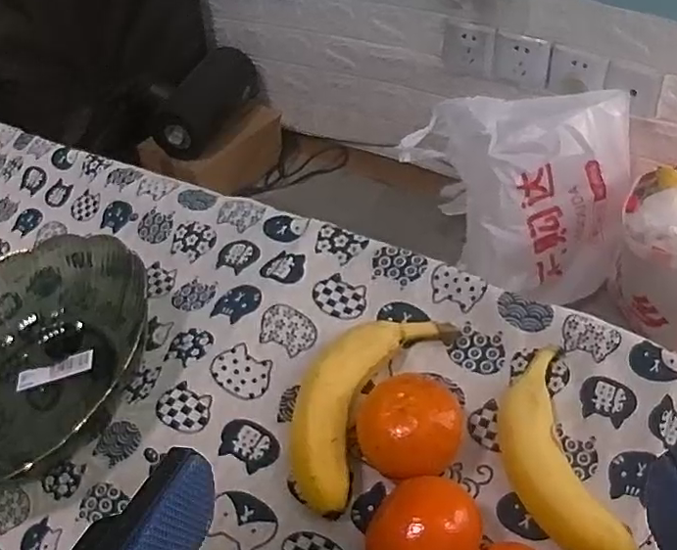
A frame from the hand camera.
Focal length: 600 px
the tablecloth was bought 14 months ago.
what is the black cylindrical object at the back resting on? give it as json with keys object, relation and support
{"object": "black cylindrical object", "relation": "on", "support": "brown cardboard box"}
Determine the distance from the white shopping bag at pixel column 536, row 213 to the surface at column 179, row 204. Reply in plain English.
The distance is about 47.9 cm.
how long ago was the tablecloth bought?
the tablecloth was bought 14 months ago.
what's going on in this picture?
a gripper is reaching over a table with a cat-patterned cloth that holds fruit and a dark green glass bowl, with plastic bags and wall sockets in the background.
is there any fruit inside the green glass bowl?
no, there's no fruit in the part of the bowl that's visible.
